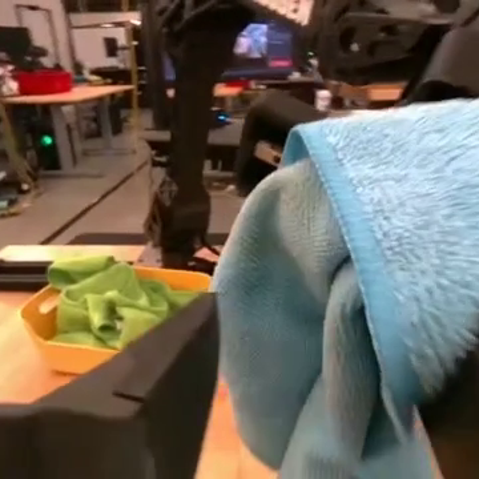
**If the green towel seen at [115, 305] were pushed directly away from the centre of the photo, which way would it move in the image, left or right?**
left

**Is it true that the part of the blue towel seen at [451, 212] is anywhere but the right half of the image?**
no

**Looking at this photo directly, which side of the picture is the green towel seen at [115, 305] on, left or right?**
left

